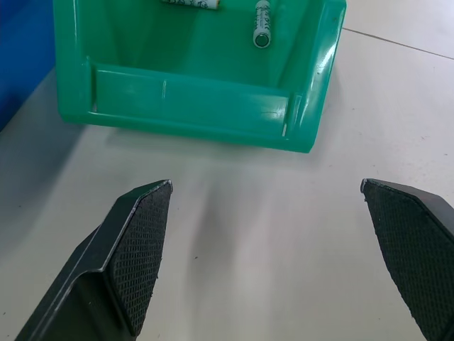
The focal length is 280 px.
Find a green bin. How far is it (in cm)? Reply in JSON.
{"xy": [188, 57], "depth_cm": 20.0}
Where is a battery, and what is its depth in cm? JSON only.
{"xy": [262, 33], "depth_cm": 19.7}
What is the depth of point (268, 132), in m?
0.139
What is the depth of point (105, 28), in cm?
14.3
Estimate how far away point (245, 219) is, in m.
0.150
